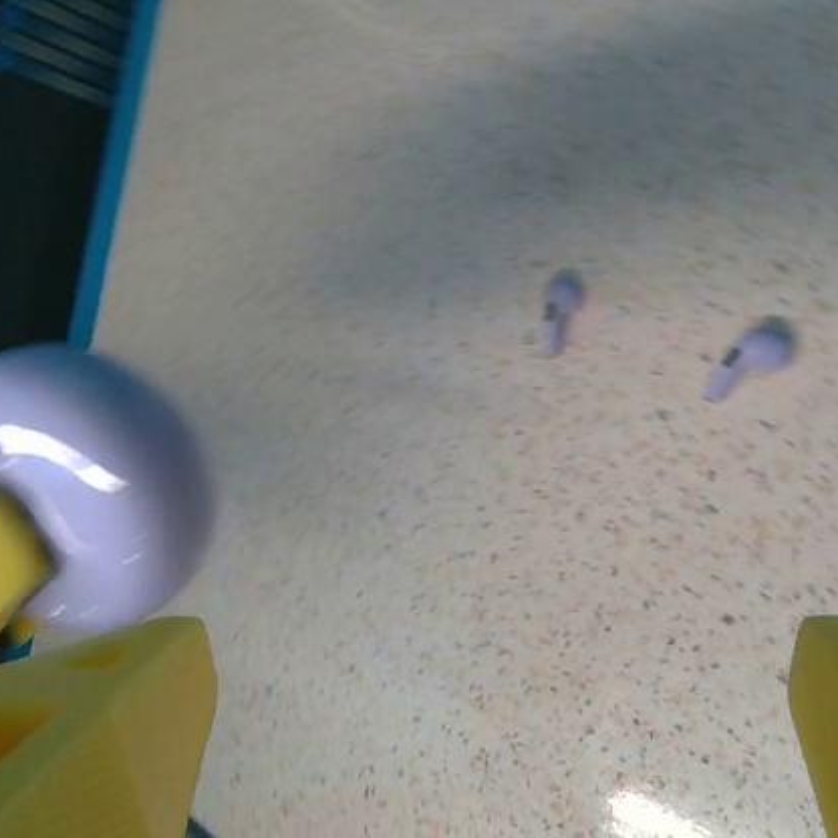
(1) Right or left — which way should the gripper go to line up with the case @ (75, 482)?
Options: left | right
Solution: left
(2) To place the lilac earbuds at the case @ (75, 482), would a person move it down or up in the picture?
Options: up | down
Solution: down
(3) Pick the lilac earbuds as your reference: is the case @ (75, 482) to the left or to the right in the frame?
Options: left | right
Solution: left
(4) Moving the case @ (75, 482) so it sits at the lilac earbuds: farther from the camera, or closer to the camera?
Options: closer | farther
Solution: farther
